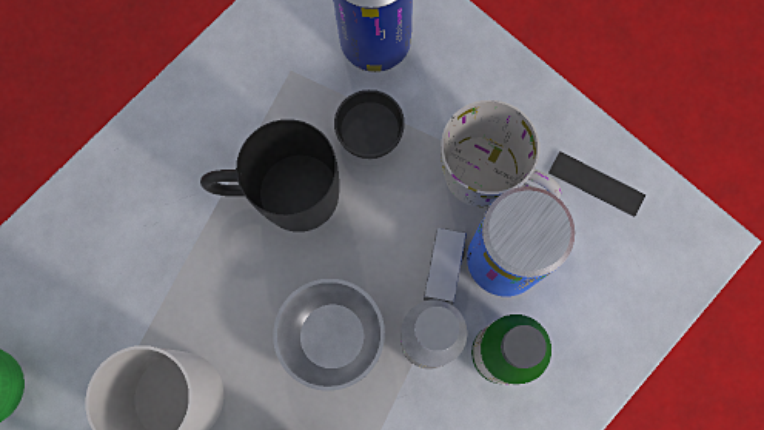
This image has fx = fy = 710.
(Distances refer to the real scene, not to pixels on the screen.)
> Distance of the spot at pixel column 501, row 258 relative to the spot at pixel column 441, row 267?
approx. 10.4 centimeters
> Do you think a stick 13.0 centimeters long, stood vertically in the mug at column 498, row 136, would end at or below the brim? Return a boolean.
false
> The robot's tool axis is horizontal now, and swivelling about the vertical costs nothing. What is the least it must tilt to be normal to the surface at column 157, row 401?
approx. 90°
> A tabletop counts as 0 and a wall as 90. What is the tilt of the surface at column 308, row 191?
approx. 0°
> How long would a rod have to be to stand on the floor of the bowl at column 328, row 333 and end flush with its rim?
approx. 3.0 centimeters
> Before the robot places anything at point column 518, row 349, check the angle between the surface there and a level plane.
approx. 0°
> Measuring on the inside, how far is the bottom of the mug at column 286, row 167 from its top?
approx. 7.5 centimeters
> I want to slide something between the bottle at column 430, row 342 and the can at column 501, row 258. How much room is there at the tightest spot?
approx. 4.0 centimeters
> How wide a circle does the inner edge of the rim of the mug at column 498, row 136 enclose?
approx. 7.6 centimeters
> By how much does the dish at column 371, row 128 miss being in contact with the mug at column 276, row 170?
approx. 1.7 centimeters
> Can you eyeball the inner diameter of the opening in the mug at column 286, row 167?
approx. 7.7 centimeters
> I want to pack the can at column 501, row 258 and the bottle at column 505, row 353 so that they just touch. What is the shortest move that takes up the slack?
approx. 2.2 centimeters
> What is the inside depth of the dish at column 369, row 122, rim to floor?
approx. 1.6 centimeters
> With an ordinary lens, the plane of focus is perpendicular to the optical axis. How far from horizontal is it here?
approx. 14°
